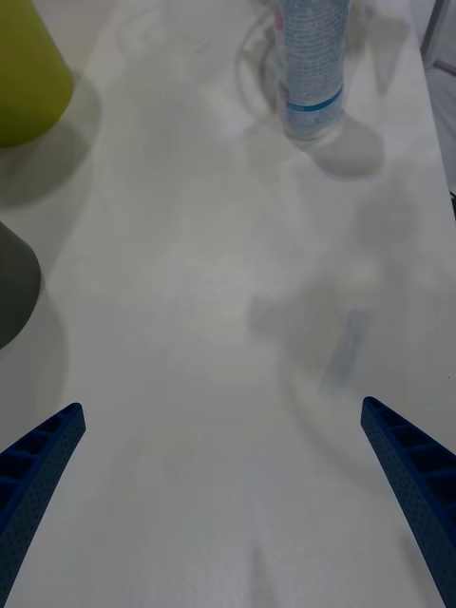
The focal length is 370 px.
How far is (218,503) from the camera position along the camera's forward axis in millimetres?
308

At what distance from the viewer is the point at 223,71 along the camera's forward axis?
0.455 m

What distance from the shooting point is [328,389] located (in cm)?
32.0

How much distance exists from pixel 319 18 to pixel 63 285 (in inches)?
13.42

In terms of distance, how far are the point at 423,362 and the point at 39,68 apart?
51.7cm

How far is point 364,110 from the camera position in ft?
1.302

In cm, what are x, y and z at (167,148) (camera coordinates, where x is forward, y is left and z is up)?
(43.7, 6.9, 18.5)

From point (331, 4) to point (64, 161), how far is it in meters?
0.349

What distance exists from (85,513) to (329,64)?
438 mm

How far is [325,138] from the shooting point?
394 millimetres

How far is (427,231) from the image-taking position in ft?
1.129

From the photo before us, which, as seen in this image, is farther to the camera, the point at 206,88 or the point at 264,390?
the point at 206,88

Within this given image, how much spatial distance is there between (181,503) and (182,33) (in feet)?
1.841

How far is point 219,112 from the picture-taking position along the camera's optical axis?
43.6 cm

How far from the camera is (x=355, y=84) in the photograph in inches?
16.16

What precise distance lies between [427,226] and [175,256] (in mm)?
247

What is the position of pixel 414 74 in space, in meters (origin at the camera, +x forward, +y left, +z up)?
(0.407, -0.207, 0.255)

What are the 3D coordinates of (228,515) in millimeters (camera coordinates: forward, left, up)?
(303, -2, -171)

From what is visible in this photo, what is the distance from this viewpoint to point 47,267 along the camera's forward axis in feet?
1.385

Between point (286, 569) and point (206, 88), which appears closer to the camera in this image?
point (286, 569)

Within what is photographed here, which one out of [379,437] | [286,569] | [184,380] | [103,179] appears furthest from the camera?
[103,179]

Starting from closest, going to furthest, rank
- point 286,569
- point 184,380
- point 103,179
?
point 286,569
point 184,380
point 103,179

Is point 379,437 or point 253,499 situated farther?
point 253,499
